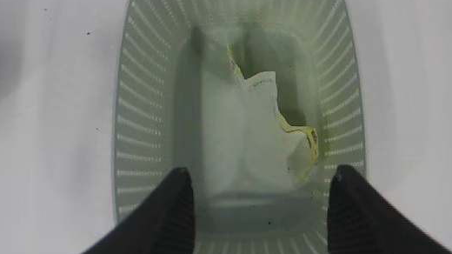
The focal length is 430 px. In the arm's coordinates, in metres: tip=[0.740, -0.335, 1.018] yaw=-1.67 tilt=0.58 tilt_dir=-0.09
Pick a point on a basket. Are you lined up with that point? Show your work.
Basket: pixel (280, 6)
Where the gripper would land: (255, 163)
Offset right in the image ≈ 0.020 m
Offset up in the image ≈ 0.125 m
Image right, in the arm's axes = (cos(yaw), sin(yaw)) = (cos(-1.67), sin(-1.67)) = (-0.099, -0.995)
Image up, in the arm's axes = (-sin(yaw), cos(yaw)) = (0.995, -0.099)
Move = offset right × image right + offset up × image up = 0.020 × (-0.099, -0.995) + 0.125 × (0.995, -0.099) = (0.122, -0.032) m
New position = tip + move = (0.740, -0.335) + (0.122, -0.032) = (0.862, -0.367) m
Length of the move = √(0.122² + (-0.032)²) = 0.126 m
Lined up (within 0.02 m)? 0.126 ≥ 0.02, so no
